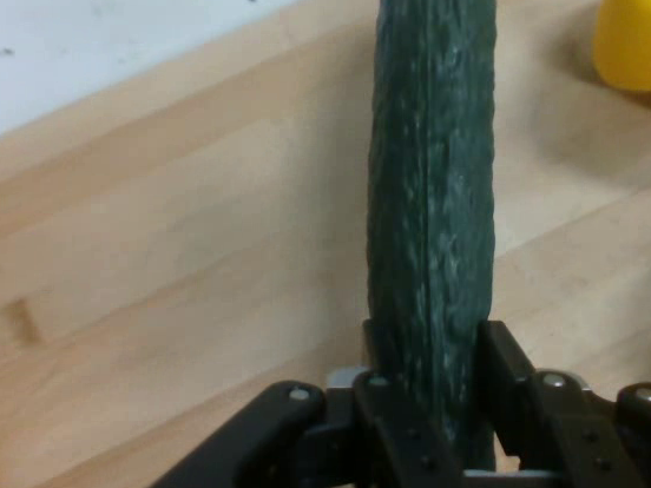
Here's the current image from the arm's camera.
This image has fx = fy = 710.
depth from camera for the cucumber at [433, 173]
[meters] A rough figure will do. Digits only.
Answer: 0.17
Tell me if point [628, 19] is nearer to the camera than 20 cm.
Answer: No.
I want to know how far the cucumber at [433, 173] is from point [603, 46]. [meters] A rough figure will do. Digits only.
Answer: 0.13
